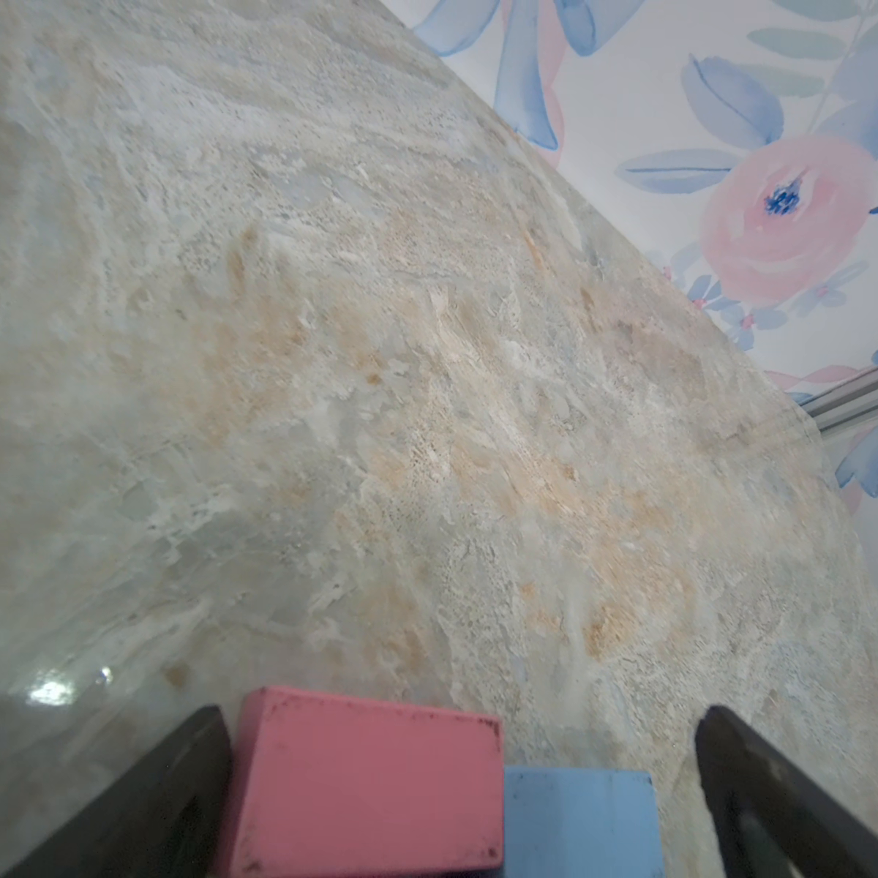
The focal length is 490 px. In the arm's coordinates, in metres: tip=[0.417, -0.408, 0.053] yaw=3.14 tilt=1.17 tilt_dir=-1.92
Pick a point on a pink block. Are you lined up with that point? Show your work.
Pink block: pixel (368, 783)
Spot straight below the gripper: (403, 733)
Gap right in the image: about -0.008 m
Gap up in the image: about -0.009 m
Image right, in the arm's axes = (cos(yaw), sin(yaw)) = (cos(3.14), sin(3.14)) = (-1.000, 0.002)
Image up, in the arm's axes = (-sin(yaw), cos(yaw)) = (-0.002, -1.000)
Move = gap right * image right + gap up * image up = -0.008 * (-1.000, 0.002) + (-0.009) * (-0.002, -1.000) = (0.008, 0.009) m
New position = tip + move = (0.417, -0.408) + (0.008, 0.009) = (0.425, -0.399) m
Distance to move = sqrt(0.008^2 + 0.009^2) = 0.012 m
Lined up (within 0.02 m)? 0.012 < 0.02, so yes
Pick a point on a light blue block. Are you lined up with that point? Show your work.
Light blue block: pixel (579, 822)
Spot straight below the gripper: (403, 733)
Gap right in the image: about 0.055 m
Gap up in the image: about -0.017 m
Image right, in the arm's axes = (cos(yaw), sin(yaw)) = (cos(3.14), sin(3.14)) = (-1.000, 0.002)
Image up, in the arm's axes = (-sin(yaw), cos(yaw)) = (-0.002, -1.000)
Move = gap right * image right + gap up * image up = 0.055 * (-1.000, 0.002) + (-0.017) * (-0.002, -1.000) = (-0.055, 0.017) m
New position = tip + move = (0.417, -0.408) + (-0.055, 0.017) = (0.362, -0.391) m
Distance to move = sqrt((-0.055)^2 + 0.017^2) = 0.058 m
Lined up (within 0.02 m)? 0.058 >= 0.02, so no
